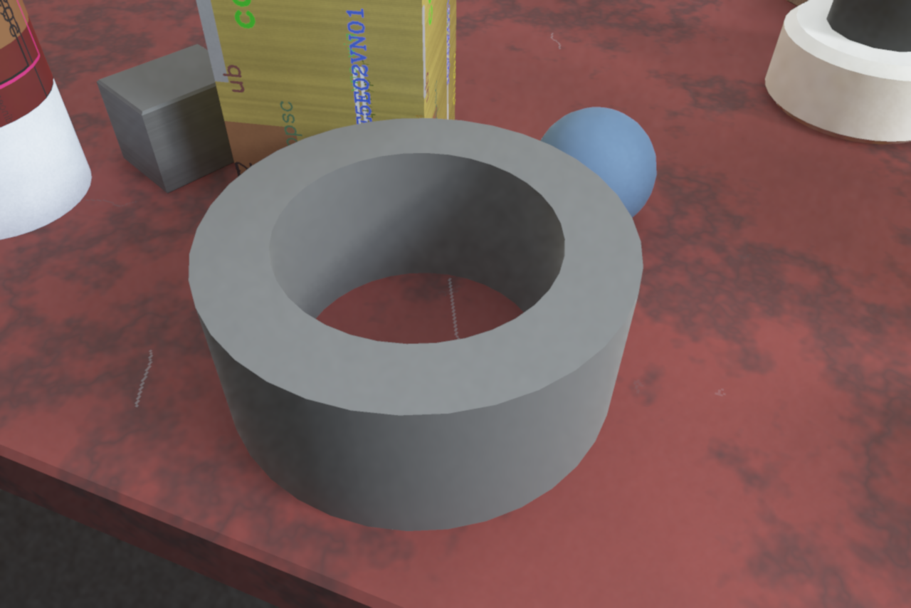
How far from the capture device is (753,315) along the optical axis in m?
0.24

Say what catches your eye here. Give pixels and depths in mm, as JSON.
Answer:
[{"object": "block", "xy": [169, 117], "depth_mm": 265}]

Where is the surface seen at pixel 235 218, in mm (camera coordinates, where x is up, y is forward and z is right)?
(23, 195, -58)

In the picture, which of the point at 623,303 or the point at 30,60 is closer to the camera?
the point at 623,303

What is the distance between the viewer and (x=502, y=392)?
15.5cm

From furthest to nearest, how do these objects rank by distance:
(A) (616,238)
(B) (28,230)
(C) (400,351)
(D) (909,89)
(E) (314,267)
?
(D) (909,89), (B) (28,230), (E) (314,267), (A) (616,238), (C) (400,351)

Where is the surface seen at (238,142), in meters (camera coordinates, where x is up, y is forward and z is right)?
(0.056, 0.255, -0.075)

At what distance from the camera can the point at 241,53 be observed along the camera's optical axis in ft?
0.76

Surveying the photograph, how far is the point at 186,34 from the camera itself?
0.38 m

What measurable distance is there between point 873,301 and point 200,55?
0.26 meters

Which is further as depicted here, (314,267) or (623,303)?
(314,267)

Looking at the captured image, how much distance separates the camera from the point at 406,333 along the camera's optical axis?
0.760ft

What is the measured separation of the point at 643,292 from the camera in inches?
9.70

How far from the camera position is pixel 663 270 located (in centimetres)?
25.4

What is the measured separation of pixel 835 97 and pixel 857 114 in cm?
1.1

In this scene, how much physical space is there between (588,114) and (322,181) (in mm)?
94

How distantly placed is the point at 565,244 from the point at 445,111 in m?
0.11

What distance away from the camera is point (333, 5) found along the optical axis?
21.5cm
